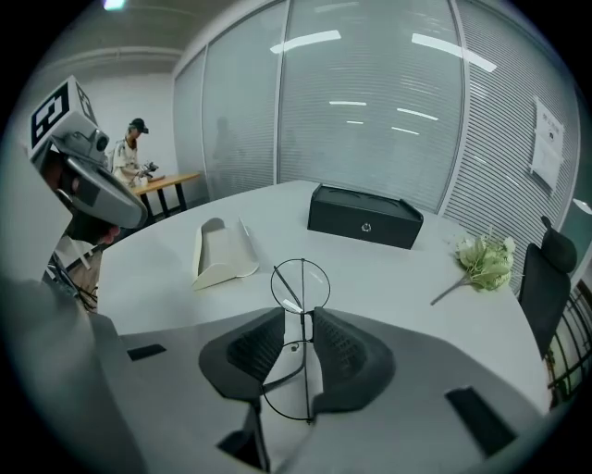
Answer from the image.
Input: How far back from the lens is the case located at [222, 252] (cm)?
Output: I'd estimate 23.6 centimetres.
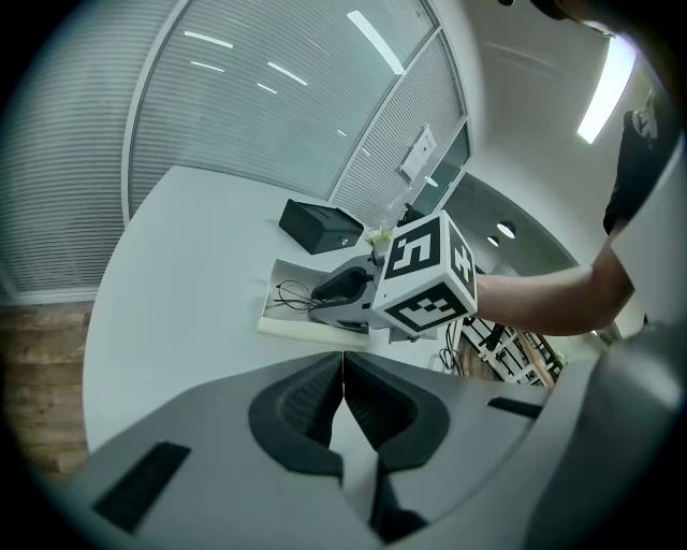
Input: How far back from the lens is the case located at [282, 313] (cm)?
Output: I'd estimate 22.5 centimetres.
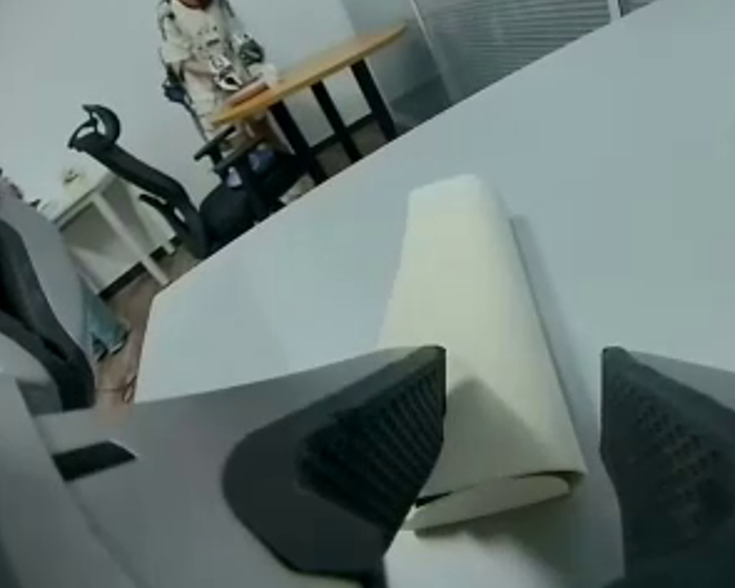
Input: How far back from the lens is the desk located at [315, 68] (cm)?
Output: I'd estimate 137.7 centimetres.
